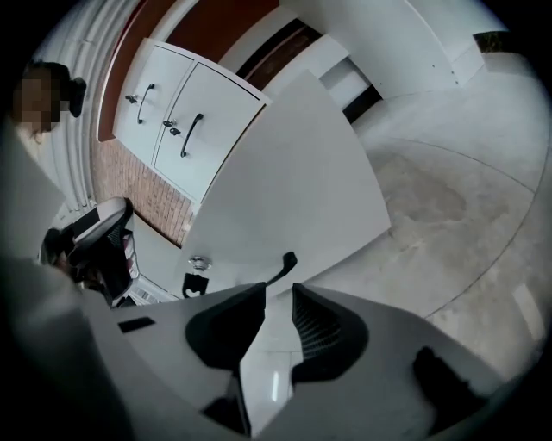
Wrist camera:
The point at column 185, row 119 further away than the point at column 364, row 134?
A: No B: Yes
-> A: No
Would the point at column 187, row 145 be more than 0.5 m from the camera in this shot?
A: Yes B: No
-> B: No
Does the camera see the point at column 382, row 169 at a greater distance than the point at column 382, row 277?
A: No B: Yes
-> B: Yes
Can you tell how far the point at column 176, row 259 is from the camera?
A: 1.840 m B: 2.758 m C: 1.227 m
-> C: 1.227 m
What's the depth of the point at column 344, row 282 in this frame?
A: 0.378 m B: 0.178 m
-> B: 0.178 m
